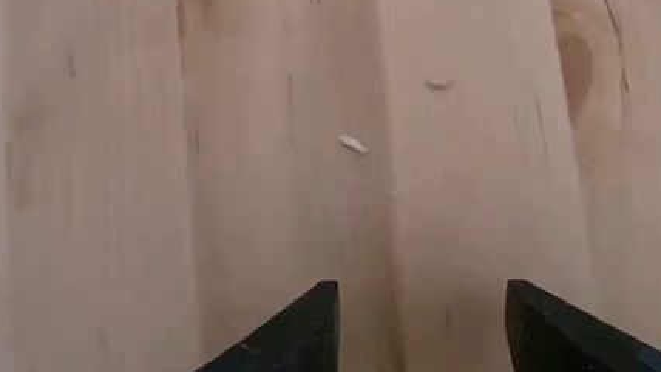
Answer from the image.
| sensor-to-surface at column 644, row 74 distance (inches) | 4.4 |
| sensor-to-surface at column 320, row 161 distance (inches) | 4.7 |
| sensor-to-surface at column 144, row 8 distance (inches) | 5.3 |
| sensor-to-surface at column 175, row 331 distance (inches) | 4.7 |
